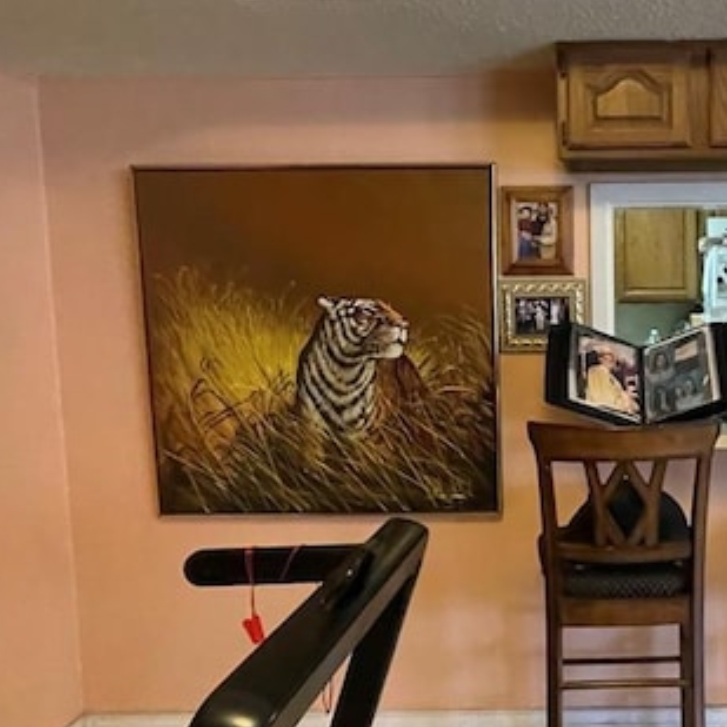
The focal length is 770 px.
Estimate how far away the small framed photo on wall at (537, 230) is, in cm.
234.6
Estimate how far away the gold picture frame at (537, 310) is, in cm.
235.9
